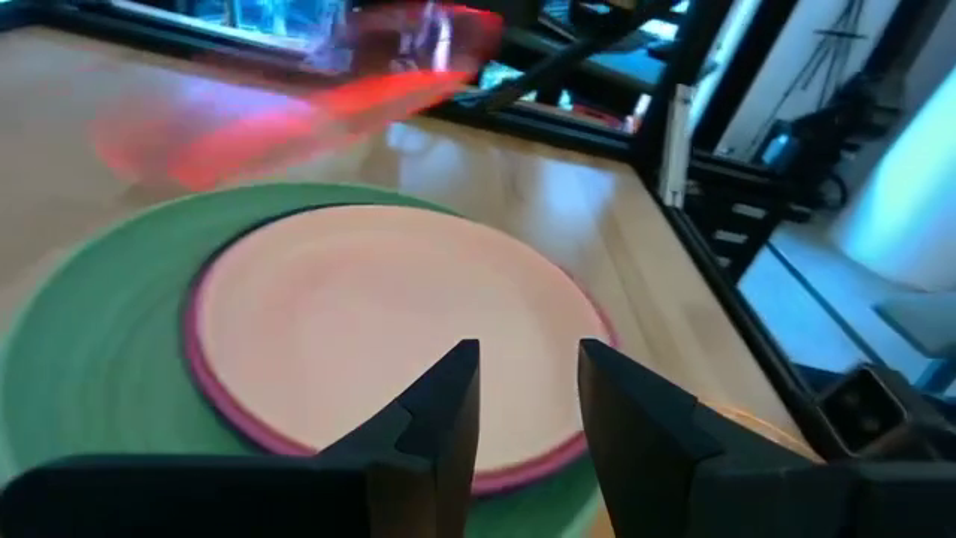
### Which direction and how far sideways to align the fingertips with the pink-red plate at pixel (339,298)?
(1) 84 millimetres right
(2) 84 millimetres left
(2)

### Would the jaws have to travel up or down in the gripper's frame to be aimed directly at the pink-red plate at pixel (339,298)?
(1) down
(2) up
(1)

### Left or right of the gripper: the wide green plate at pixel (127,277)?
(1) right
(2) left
(2)

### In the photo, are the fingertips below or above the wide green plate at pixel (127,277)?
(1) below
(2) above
(1)

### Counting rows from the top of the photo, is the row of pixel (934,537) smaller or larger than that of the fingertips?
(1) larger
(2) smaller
(1)

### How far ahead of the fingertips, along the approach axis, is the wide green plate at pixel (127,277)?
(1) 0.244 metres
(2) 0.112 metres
(2)

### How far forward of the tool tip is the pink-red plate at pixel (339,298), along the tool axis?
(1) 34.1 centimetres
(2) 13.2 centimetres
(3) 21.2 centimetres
(2)

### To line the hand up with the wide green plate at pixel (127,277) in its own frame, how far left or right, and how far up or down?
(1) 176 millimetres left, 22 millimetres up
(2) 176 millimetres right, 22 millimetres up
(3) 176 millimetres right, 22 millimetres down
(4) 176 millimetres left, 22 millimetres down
(4)

